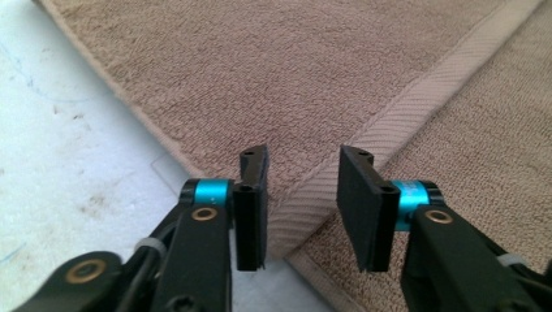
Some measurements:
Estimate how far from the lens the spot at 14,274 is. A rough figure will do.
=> 0.11 m
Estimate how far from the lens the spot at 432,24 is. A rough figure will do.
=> 0.19 m
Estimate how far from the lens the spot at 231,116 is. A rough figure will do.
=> 0.14 m
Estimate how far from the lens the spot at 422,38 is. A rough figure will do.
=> 0.18 m
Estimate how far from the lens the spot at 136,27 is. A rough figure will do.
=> 0.18 m
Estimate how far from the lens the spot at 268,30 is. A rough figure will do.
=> 0.18 m
